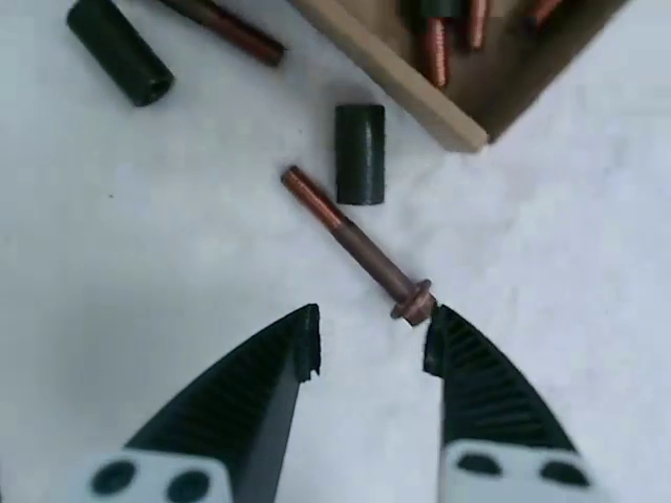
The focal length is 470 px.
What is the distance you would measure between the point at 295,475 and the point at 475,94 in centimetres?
16.9

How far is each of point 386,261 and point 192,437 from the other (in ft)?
0.347

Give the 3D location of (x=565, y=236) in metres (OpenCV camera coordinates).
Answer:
(0.084, -0.006, 0.181)

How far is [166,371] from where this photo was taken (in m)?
0.193

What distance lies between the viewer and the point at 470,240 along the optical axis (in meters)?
0.181

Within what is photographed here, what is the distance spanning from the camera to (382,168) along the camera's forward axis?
163 millimetres

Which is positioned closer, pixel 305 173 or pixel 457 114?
pixel 457 114

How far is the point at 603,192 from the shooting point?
0.177 m

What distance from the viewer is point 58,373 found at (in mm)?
193

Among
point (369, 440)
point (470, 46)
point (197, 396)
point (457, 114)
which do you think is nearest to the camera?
point (197, 396)

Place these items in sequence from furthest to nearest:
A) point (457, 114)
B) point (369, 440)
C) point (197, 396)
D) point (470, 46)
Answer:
point (369, 440) → point (470, 46) → point (457, 114) → point (197, 396)

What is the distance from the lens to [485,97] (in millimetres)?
168

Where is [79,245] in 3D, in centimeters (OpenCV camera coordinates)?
(-10.1, -0.2, 18.1)

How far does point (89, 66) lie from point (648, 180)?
0.206 meters

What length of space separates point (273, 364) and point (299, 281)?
0.258 ft

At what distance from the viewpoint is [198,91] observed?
0.168 meters

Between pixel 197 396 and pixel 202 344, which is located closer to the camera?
pixel 197 396

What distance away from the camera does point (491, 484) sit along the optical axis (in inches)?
2.86

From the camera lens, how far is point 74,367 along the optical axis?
0.192 m

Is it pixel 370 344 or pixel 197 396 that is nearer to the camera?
pixel 197 396

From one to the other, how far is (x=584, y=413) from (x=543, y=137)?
0.378 feet

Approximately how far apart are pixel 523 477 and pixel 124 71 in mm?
161

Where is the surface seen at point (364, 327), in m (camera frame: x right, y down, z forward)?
(0.008, 0.030, 0.189)
